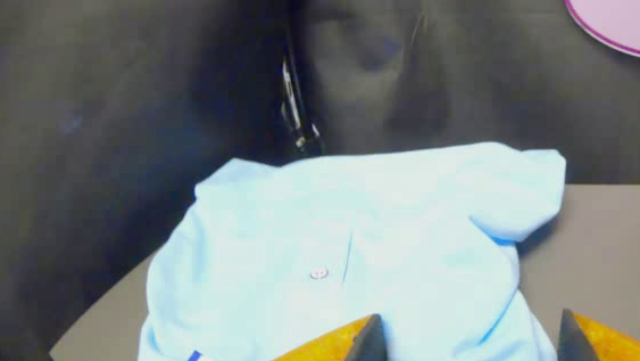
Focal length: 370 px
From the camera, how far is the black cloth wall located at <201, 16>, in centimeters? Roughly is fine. Depth: 33 centimeters.
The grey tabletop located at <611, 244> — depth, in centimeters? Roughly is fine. 16 centimeters, roughly.
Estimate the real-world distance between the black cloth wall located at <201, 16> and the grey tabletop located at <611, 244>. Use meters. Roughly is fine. My estimate is 0.40 meters.
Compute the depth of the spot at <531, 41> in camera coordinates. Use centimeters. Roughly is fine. Estimated at 36 centimeters.
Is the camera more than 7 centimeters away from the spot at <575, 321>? Yes.
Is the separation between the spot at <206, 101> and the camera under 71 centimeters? Yes.
